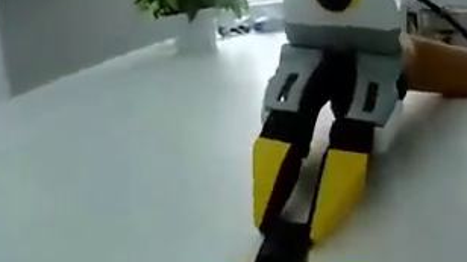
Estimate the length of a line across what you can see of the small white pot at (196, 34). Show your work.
True size ≈ 12.9 cm
Opposite edges: (175, 32), (216, 30)
Size in pixels = √((216 − 175)² + (32 − 30)²) = 41 px
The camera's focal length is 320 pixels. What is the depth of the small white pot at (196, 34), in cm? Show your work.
Depth = focal length × true size ÷ size in pixels = 320 × 12.9 ÷ 41 = 100.7 cm
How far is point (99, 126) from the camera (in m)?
0.384
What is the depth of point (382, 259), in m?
0.131
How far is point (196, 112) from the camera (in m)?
0.376
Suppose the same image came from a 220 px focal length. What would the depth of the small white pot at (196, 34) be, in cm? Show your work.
Depth = focal length × true size ÷ size in pixels = 220 × 12.9 ÷ 41 = 69.2 cm
